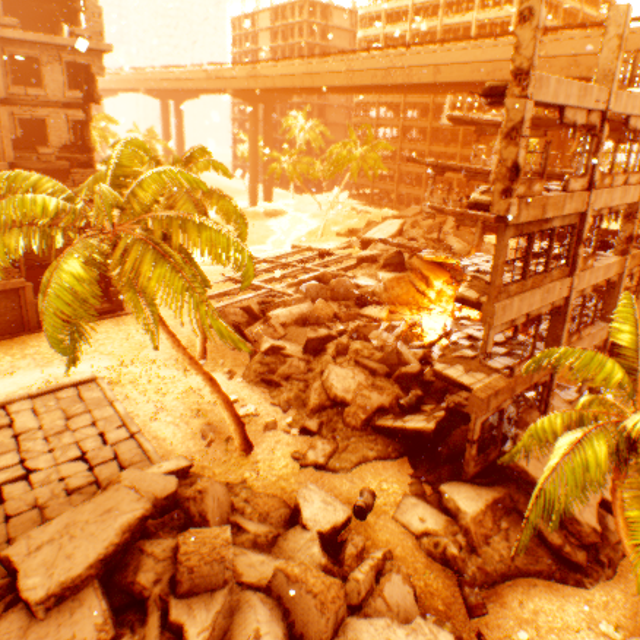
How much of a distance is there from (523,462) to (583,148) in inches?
405

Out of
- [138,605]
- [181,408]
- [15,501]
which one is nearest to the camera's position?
[138,605]

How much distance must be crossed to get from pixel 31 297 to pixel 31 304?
0.42 metres

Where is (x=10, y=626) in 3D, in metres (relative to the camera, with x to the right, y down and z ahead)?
(-6.25, 6.11, 10.74)

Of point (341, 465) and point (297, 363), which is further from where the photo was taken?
point (297, 363)

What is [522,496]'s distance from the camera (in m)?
15.0

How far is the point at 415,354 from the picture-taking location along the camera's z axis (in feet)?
70.7

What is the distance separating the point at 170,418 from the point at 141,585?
9124 mm

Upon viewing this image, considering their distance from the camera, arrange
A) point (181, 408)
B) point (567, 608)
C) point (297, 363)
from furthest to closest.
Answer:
point (297, 363), point (181, 408), point (567, 608)

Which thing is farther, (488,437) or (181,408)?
(181,408)

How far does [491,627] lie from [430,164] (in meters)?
24.9

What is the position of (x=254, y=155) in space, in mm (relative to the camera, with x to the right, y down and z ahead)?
(-9956, -25746, 70326)

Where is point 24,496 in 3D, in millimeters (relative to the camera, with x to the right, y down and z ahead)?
(-9137, 5313, 15839)

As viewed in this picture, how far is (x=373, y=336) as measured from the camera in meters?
25.7

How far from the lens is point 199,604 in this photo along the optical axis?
1062cm

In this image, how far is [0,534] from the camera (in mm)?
14556

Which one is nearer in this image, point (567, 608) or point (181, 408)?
point (567, 608)

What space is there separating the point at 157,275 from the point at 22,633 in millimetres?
8017

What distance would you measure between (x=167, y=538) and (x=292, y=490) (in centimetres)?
506

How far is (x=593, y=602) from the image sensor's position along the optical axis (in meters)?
13.3

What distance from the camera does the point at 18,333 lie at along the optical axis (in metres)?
27.0

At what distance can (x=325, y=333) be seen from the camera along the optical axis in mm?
23454

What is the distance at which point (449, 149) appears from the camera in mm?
56257
